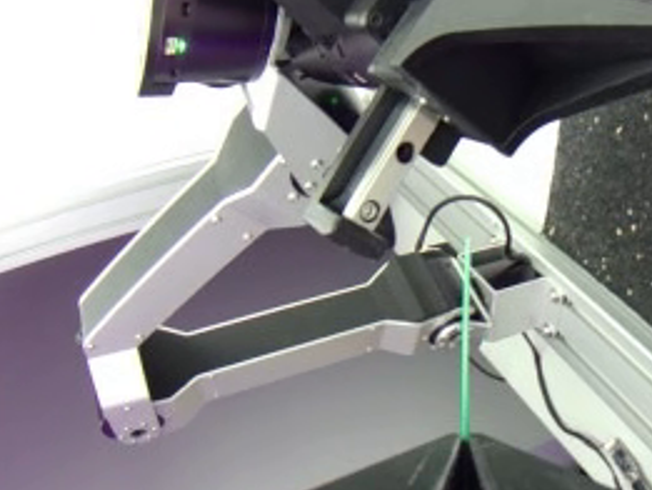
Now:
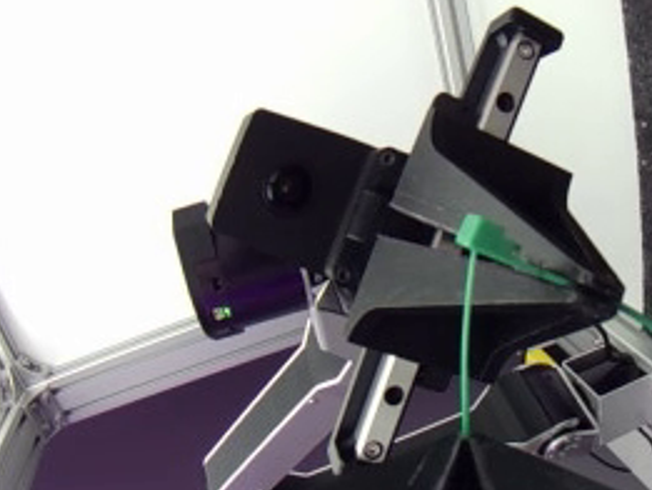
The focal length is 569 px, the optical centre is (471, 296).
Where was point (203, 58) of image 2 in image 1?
out of view
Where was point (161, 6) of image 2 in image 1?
out of view
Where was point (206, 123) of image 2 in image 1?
out of view
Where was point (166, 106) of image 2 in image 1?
out of view
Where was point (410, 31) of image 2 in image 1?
out of view
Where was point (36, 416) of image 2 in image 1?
out of view
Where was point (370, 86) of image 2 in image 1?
out of view
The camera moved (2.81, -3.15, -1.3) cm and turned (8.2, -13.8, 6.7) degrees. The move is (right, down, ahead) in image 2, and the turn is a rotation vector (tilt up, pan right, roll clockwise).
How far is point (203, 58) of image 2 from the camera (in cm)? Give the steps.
In image 1: out of view, so can't triangulate
Depth by eye ≈ 61.6 cm
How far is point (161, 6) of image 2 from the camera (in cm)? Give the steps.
In image 1: out of view, so can't triangulate
Depth by eye ≈ 56.6 cm
